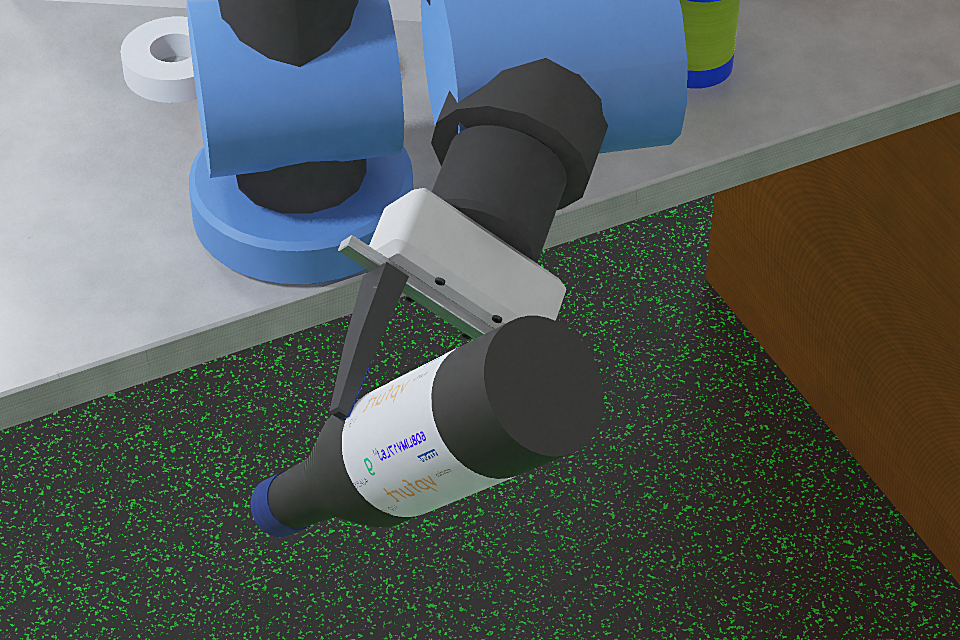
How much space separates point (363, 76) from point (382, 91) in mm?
14

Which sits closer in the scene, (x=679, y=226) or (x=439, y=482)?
(x=439, y=482)

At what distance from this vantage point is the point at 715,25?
1425 mm

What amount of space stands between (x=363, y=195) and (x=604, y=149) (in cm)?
26.4

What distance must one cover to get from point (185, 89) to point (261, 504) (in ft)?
1.530

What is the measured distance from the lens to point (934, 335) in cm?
223.5

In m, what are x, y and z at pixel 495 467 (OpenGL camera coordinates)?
(0.006, -0.061, -0.897)

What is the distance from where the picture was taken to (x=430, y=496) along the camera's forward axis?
93.8 cm

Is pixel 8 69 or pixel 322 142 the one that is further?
pixel 8 69

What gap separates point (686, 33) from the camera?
1430 mm

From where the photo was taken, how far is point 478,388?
0.875 m

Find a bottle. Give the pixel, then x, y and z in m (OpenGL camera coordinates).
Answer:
(444,431), at (-0.015, -0.046, -0.898)

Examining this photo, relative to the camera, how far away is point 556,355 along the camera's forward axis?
0.896 m

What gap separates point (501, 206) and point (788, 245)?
58.72 inches

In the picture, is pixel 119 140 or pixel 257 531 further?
pixel 257 531

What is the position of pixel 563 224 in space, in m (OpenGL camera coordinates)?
(0.053, 0.061, -1.378)

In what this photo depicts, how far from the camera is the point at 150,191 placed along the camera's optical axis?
4.531ft

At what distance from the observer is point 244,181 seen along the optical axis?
51.86 inches
